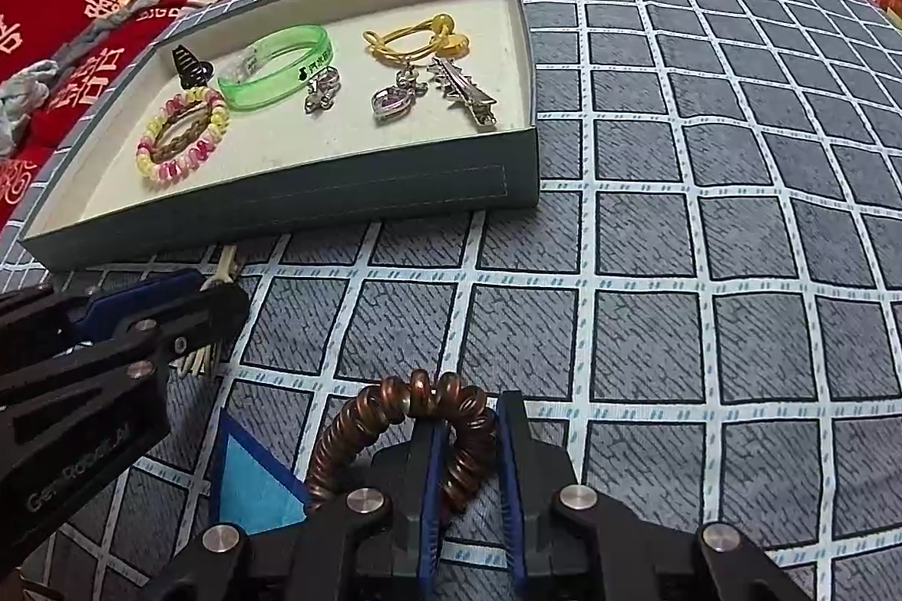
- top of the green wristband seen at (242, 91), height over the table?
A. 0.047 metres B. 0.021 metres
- B
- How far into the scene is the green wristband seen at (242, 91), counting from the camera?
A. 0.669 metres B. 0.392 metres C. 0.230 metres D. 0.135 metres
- C
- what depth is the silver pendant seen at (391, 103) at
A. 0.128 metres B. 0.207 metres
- B
